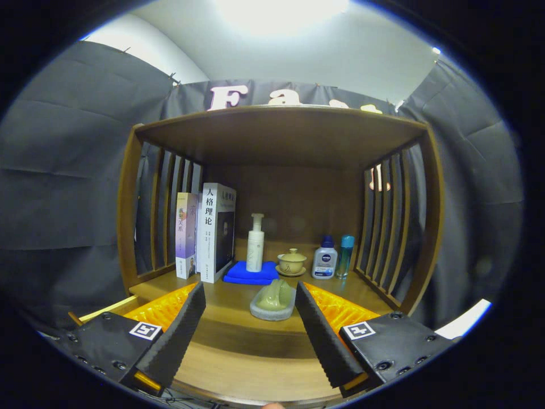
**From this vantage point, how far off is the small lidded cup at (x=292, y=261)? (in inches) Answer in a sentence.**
The small lidded cup at (x=292, y=261) lies at roughly 18.4 inches from the camera.

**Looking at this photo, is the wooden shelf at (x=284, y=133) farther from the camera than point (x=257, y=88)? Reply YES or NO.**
NO

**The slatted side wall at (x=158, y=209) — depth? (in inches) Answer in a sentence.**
The camera is separated from the slatted side wall at (x=158, y=209) by 16.2 inches.

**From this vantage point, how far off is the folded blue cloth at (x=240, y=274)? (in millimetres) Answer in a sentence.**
In this image, the depth of the folded blue cloth at (x=240, y=274) is roughly 421 millimetres.

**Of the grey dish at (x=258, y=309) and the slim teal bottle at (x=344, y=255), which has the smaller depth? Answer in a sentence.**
When the grey dish at (x=258, y=309) and the slim teal bottle at (x=344, y=255) are compared by distance to the camera, the closer is the grey dish.

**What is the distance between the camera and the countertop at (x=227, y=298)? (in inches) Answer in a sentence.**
From where the picture was taken, the countertop at (x=227, y=298) is about 12.8 inches away.

